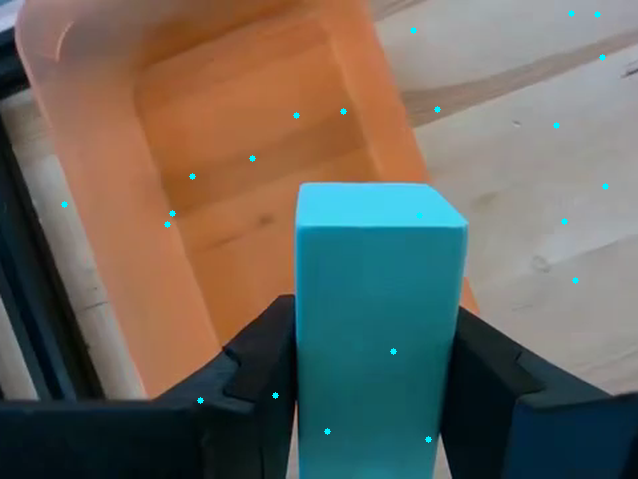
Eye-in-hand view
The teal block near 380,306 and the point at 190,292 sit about 7 inches from each other.
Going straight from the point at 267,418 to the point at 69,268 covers 8 inches.
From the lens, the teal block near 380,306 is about 3 inches away.
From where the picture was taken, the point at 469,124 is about 9 inches away.
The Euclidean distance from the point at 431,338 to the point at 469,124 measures 7 inches.
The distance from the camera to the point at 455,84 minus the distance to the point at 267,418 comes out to 6 inches.
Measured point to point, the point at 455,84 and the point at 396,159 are 2 inches apart.
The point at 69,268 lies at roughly 9 inches from the camera.
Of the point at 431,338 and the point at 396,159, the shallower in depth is the point at 431,338.
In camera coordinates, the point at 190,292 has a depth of 9 inches.
